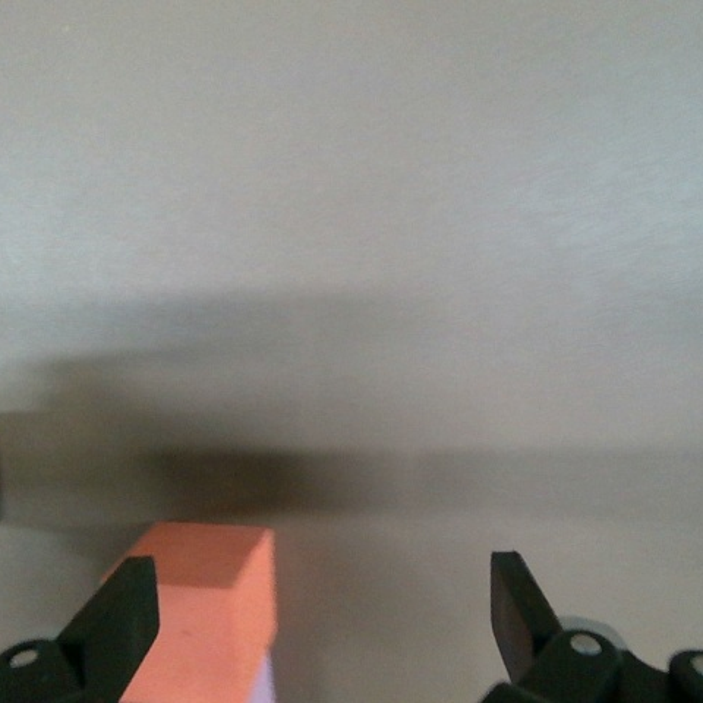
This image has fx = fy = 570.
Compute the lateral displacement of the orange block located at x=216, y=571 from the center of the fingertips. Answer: Roughly 5.4 centimetres to the left for the orange block located at x=216, y=571.
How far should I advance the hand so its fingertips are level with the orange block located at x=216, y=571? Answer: Around 8.3 centimetres forward.
